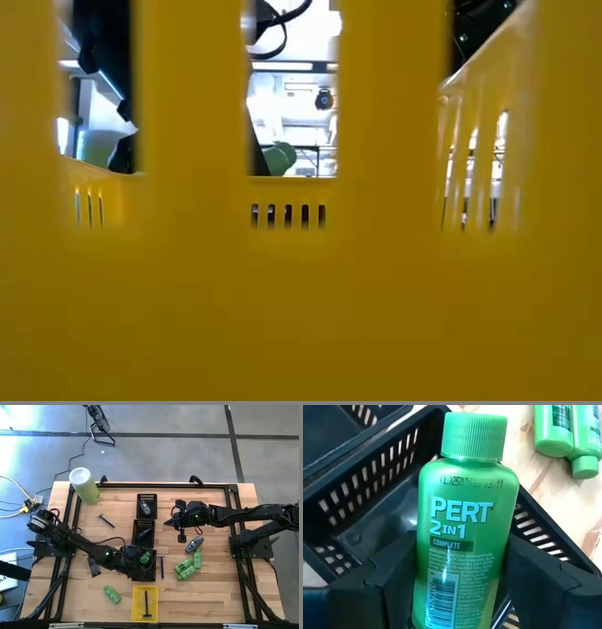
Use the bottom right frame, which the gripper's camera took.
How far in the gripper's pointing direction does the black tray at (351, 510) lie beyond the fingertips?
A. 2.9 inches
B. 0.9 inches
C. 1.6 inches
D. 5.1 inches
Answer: C.
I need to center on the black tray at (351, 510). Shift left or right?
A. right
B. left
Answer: B.
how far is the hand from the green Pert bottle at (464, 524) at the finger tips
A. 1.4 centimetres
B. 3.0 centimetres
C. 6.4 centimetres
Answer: B.
